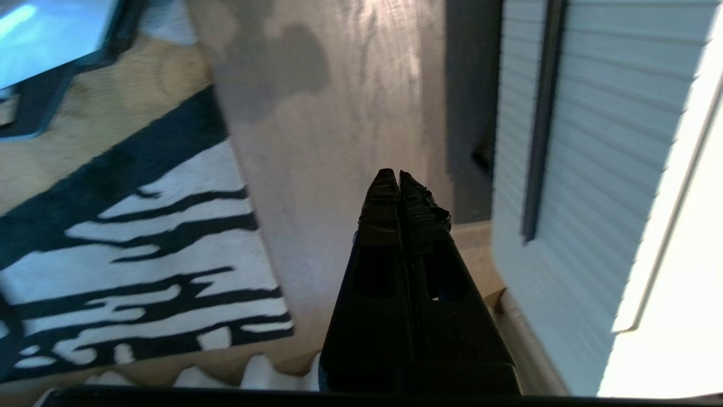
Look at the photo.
Of the surface at x=637, y=87 and the surface at x=279, y=380, the one sitting further away is the surface at x=279, y=380.
The segment joining the surface at x=252, y=99 and the surface at x=233, y=164 has a length of 12.5 centimetres.
When the surface at x=412, y=56 and the surface at x=169, y=363 are compared by camera distance, the farther is the surface at x=169, y=363.
The surface at x=252, y=99 sits 61.3 centimetres from the camera.
